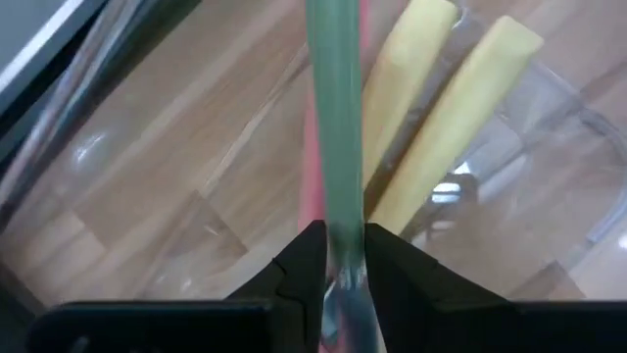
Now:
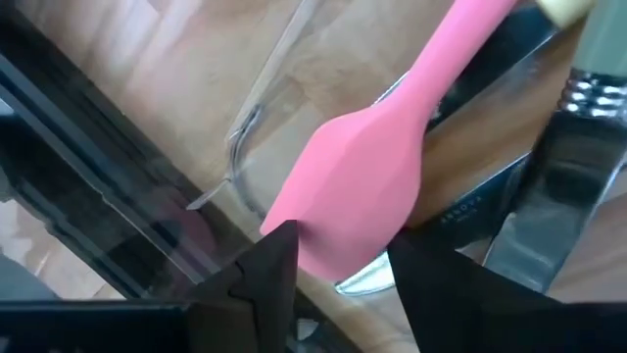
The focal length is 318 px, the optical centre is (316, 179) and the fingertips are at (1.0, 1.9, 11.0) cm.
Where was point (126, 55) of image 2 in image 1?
[68, 275]
